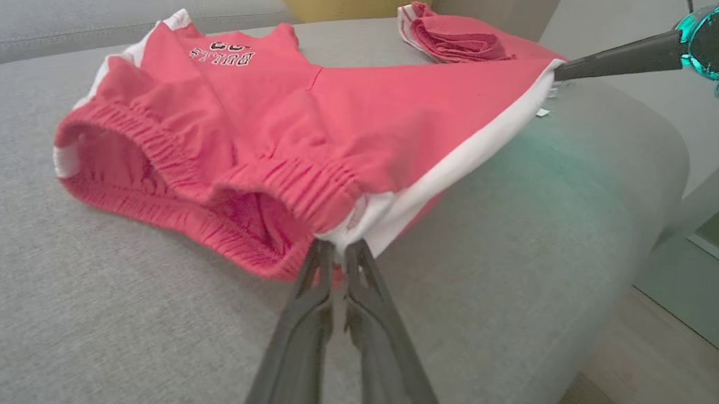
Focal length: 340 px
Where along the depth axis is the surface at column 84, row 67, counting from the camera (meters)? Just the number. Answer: 0.282
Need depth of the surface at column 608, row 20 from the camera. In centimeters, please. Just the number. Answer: 81.6
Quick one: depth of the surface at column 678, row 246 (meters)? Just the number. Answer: 0.686
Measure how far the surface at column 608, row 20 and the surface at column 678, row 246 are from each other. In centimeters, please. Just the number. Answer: 53.6
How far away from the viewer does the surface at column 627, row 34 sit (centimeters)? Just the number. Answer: 79.5
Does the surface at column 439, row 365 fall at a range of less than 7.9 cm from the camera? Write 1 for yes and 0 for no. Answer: 0
